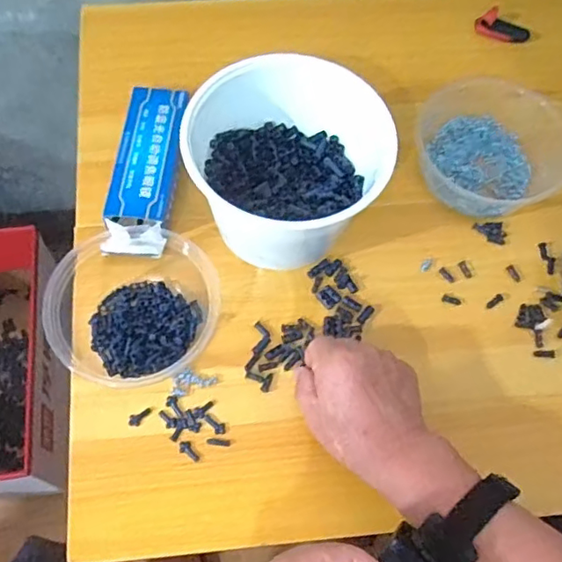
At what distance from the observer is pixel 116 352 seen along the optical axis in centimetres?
47.2

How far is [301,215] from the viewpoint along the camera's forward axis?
476mm

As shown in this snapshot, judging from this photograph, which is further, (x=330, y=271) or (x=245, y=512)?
(x=330, y=271)

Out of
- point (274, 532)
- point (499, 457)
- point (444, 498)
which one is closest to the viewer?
point (444, 498)

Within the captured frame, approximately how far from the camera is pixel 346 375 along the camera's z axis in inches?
16.06

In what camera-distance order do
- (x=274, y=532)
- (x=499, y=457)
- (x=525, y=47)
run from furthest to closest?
(x=525, y=47) → (x=499, y=457) → (x=274, y=532)

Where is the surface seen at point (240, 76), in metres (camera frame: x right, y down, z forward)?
(-0.034, -0.169, 0.488)

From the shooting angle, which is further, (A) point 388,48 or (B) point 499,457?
(A) point 388,48

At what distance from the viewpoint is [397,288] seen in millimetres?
531

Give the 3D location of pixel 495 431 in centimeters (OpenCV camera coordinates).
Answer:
(18.2, 12.9, 49.2)

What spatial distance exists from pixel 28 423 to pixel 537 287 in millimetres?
633

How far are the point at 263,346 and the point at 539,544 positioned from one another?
250 millimetres

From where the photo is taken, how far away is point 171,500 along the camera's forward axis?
438 millimetres

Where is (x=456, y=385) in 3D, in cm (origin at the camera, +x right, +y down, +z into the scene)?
(15.2, 9.1, 50.1)

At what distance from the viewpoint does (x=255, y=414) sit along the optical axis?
47.1 cm

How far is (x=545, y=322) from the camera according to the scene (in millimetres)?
520

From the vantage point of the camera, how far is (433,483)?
37.1cm

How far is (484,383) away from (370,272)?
139mm

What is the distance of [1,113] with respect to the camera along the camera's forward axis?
79.6 centimetres

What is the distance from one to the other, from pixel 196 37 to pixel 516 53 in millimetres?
353

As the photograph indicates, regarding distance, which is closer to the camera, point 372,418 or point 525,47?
point 372,418

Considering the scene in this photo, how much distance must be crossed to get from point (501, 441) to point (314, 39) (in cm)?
46.4

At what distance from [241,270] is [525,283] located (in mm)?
259
